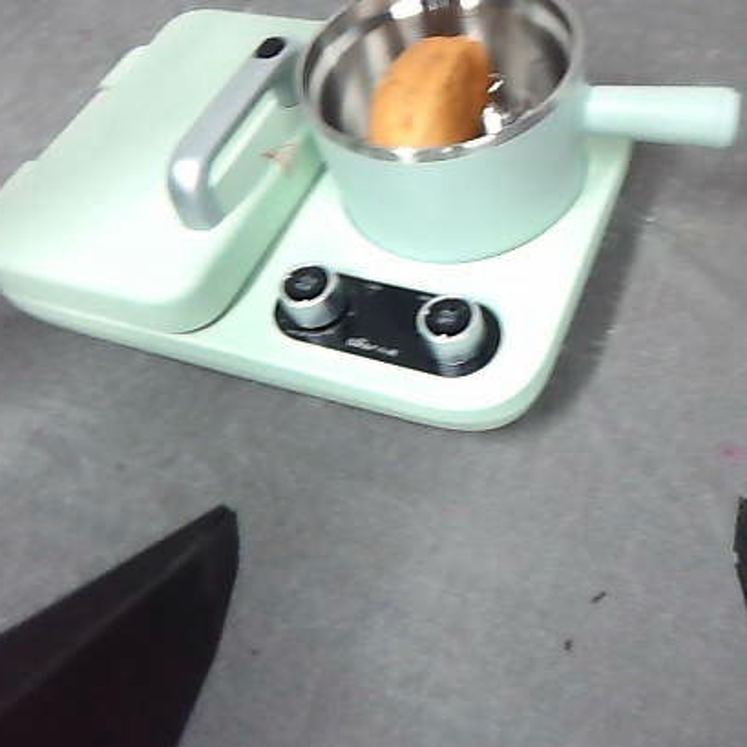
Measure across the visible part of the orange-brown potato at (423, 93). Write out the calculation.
Actual size ≈ 6.3 cm
Opposite edges: (374, 87), (487, 102)
Apparent size = sqrt((487 - 374)^2 + (102 - 87)^2) = 114 px
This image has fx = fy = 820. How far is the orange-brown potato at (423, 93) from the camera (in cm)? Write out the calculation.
Depth = focal length * actual size / apparent size = 820 * 6.3 / 114 = 45.3 cm
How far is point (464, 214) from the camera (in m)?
0.439
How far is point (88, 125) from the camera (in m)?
0.537
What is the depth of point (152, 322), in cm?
45.9
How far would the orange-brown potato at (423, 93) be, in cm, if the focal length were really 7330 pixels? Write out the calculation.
Depth = focal length * actual size / apparent size = 7330 * 6.3 / 114 = 405.1 cm
